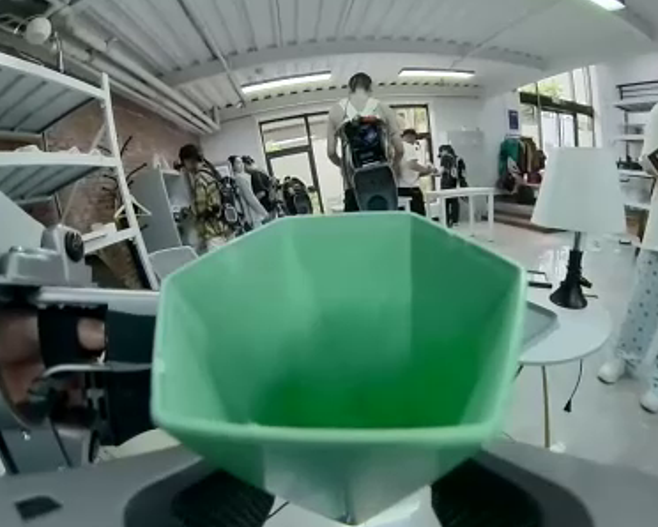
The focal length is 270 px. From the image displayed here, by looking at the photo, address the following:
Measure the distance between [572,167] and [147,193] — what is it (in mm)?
2663

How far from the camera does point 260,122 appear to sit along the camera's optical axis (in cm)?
449.7

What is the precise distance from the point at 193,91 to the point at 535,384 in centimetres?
474.9

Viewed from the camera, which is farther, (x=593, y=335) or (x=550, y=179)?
(x=550, y=179)

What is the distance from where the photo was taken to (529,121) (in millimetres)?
4449

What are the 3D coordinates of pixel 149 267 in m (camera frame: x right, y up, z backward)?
(-1.079, -0.004, -1.463)

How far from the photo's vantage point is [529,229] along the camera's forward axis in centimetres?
348.6

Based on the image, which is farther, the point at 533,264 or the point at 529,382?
the point at 533,264

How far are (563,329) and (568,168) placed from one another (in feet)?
1.062

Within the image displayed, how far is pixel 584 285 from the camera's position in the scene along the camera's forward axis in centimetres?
47.6

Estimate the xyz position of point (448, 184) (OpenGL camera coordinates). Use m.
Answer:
(1.929, 1.326, -4.126)

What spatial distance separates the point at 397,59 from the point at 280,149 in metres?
2.332

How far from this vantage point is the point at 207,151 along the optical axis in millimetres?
4597

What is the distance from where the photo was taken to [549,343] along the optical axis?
0.389 metres

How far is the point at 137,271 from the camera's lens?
2.120 metres

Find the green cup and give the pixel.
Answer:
(340, 319)

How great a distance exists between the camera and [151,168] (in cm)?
206.7

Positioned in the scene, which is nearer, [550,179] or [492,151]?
[550,179]
